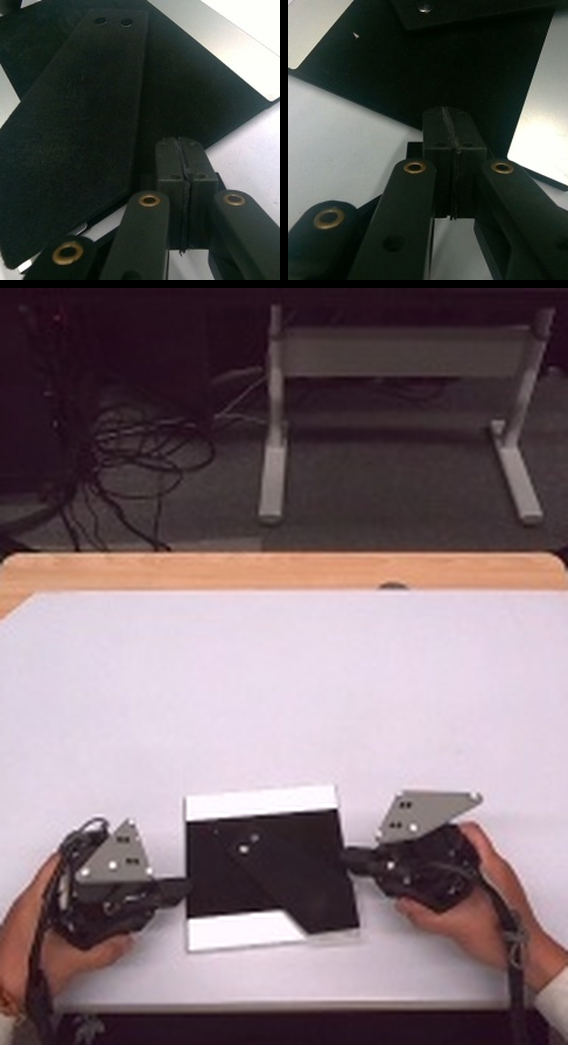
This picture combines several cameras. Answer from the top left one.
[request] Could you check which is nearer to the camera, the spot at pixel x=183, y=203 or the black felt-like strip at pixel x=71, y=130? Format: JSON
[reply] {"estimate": "spot at pixel x=183, y=203"}
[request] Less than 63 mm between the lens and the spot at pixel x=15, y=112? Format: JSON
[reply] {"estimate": false}
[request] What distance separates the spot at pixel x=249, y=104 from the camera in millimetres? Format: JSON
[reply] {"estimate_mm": 110}
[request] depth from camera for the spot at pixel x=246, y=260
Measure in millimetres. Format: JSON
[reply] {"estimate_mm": 51}
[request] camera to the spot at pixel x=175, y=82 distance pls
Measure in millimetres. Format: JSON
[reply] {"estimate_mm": 123}
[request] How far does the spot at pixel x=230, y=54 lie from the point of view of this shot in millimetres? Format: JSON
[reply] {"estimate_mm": 133}
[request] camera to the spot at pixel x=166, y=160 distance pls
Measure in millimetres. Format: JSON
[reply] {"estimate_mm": 84}
